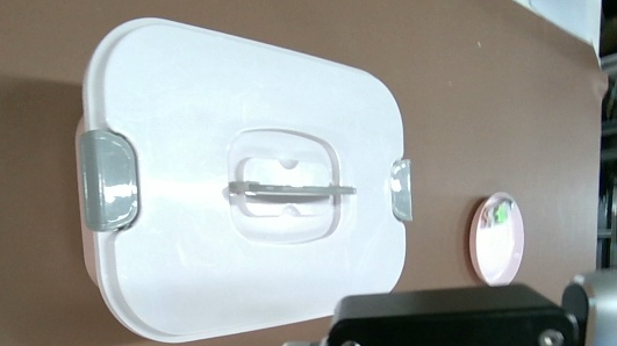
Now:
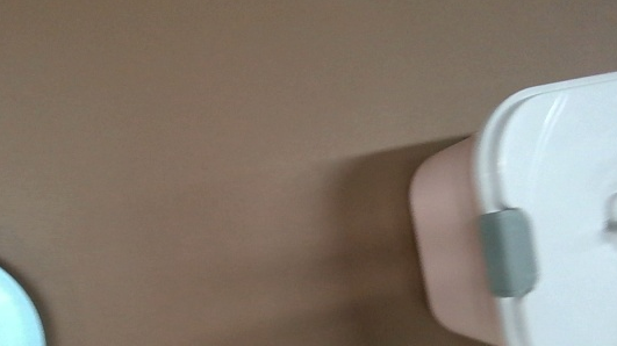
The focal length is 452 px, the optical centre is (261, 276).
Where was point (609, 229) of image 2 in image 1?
[232, 189]
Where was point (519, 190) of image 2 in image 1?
[125, 117]
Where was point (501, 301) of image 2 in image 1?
[96, 236]
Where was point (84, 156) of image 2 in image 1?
out of view
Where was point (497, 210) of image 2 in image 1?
[96, 129]
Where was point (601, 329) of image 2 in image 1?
[211, 288]
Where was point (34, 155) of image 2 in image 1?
out of view
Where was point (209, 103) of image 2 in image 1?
out of view
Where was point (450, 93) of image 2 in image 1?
hidden
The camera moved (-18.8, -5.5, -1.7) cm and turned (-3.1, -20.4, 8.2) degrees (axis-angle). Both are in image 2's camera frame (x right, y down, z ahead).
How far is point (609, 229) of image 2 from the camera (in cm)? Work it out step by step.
Same point in image 1: (232, 189)
Lens distortion: small
Without the rotation = (232, 189) rotated by (3.1, 20.4, -8.2) degrees = (382, 153)
Parallax in x = 382 - 609 = -227 px
Pixels from centre = 382 - 261 = 121 px
Depth = (focal length * move right - pixels from centre * move ahead) / parallax = (452 * (-18.8) - 121 * (-1.7)) / (-227) = (-8497.6 - (-205.7)) / (-227) = -8291.9 / (-227) = 36.5 cm
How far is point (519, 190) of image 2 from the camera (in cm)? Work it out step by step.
Same point in image 1: (125, 117)
Lens distortion: small
Without the rotation = (125, 117) rotated by (3.1, 20.4, -8.2) degrees = (266, 107)
Parallax in x = 266 - 519 = -253 px
Pixels from centre = 266 - 261 = 5 px
Depth = (focal length * move right - pixels from centre * move ahead) / parallax = (452 * (-18.8) - 5 * (-1.7)) / (-253) = (-8497.6 - (-8.5)) / (-253) = -8489.1 / (-253) = 33.6 cm
